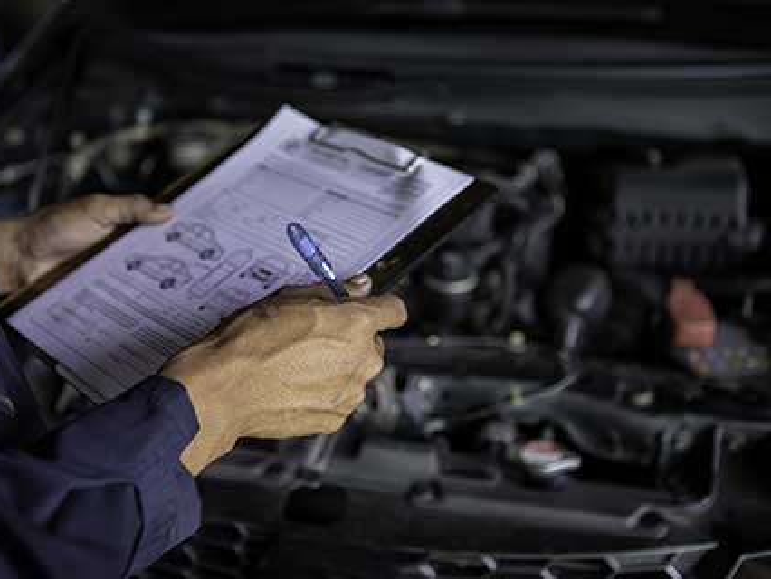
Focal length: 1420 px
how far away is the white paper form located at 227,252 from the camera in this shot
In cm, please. 109.9
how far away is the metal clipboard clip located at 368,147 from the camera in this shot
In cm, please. 116.5
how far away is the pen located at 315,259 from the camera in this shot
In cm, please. 100.6
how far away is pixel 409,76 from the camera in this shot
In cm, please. 144.3
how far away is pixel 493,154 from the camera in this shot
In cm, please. 144.1
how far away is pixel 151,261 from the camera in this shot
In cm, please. 111.4
